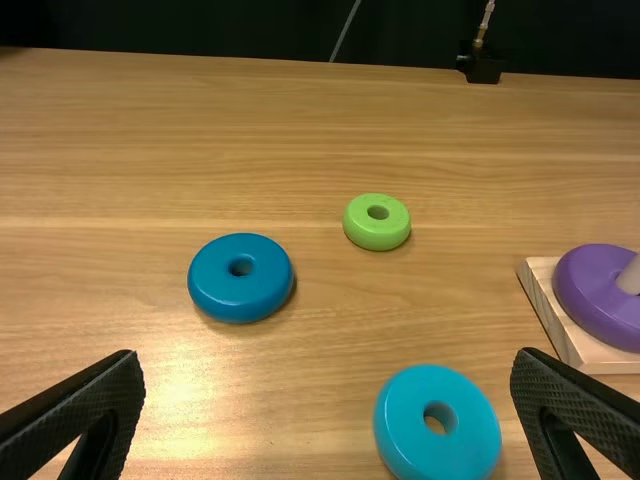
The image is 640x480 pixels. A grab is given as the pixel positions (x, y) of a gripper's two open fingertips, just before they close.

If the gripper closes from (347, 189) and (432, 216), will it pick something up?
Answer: No

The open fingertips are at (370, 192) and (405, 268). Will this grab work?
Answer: Yes

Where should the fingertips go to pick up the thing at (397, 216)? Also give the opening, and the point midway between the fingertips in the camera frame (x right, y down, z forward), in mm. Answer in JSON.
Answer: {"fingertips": [[330, 218], [422, 238]], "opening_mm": 73, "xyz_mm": [41, -8, 307]}

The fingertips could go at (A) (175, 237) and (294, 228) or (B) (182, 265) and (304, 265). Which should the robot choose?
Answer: B

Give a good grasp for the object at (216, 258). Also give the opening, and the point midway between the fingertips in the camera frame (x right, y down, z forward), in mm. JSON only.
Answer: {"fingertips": [[172, 292], [306, 275]], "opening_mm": 87, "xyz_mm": [-54, 30, 258]}

